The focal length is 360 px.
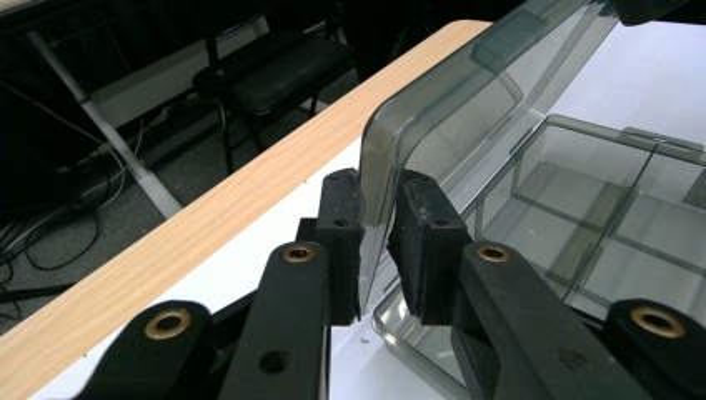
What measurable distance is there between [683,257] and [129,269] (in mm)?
402

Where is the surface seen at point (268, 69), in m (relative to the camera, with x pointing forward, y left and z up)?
(1.022, 0.238, 0.371)

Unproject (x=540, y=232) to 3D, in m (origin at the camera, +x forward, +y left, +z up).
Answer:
(0.236, -0.123, -0.021)

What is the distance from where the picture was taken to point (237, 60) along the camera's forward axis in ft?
3.54

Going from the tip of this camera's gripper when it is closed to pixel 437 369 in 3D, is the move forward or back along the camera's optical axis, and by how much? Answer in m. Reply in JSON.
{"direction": "forward", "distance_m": 0.043}

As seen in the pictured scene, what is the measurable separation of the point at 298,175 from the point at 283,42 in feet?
2.96

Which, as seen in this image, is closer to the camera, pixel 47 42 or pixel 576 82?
pixel 576 82

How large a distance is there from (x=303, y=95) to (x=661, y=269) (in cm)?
91.1

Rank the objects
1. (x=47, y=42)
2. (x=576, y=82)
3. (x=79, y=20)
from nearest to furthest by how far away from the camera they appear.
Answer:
(x=576, y=82)
(x=47, y=42)
(x=79, y=20)

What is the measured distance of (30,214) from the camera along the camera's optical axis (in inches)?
56.55

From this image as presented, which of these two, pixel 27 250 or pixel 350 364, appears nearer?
pixel 350 364

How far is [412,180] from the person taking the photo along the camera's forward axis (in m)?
0.10

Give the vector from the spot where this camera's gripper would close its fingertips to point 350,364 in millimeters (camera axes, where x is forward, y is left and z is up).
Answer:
(91, 11, -90)

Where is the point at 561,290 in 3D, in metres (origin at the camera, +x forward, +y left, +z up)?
(0.207, -0.121, -0.052)

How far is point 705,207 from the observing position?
22.1cm

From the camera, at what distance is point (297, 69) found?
99.6cm

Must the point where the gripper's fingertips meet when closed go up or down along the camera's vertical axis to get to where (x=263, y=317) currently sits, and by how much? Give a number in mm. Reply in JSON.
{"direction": "down", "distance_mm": 17}

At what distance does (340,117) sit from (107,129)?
1235mm

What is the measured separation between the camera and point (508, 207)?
255mm

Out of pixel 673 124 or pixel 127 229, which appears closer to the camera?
pixel 673 124

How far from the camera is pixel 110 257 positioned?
1.22 m

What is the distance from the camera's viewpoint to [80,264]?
1.22m

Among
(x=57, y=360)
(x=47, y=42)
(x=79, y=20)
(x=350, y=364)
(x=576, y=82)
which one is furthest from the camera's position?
(x=79, y=20)

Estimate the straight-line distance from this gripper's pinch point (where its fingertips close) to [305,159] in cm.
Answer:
27.7

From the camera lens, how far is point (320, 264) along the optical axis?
0.07m

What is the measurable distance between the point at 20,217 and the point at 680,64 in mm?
1969

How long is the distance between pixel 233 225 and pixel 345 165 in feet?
0.38
